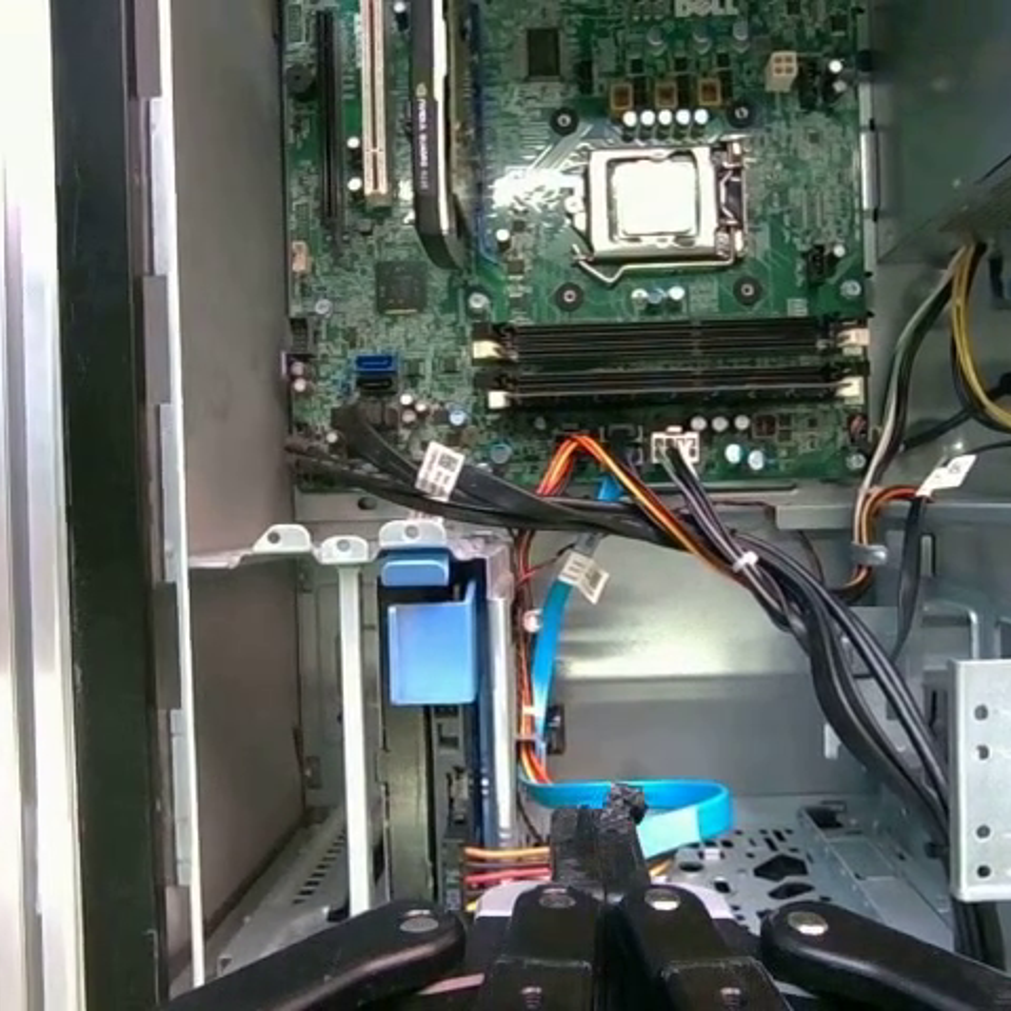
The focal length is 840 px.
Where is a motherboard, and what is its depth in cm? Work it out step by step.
Pixel: (573, 215)
Edges: (289, 243), (862, 243)
Span in the image = 862 - 289 = 573 px
Real span ≈ 24.3 cm
Distance = focal length × real span / span in the image = 840 × 24.3 / 573 = 35.6 cm
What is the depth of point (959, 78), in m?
0.279
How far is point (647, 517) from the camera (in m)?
0.309
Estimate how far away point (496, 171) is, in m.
0.354
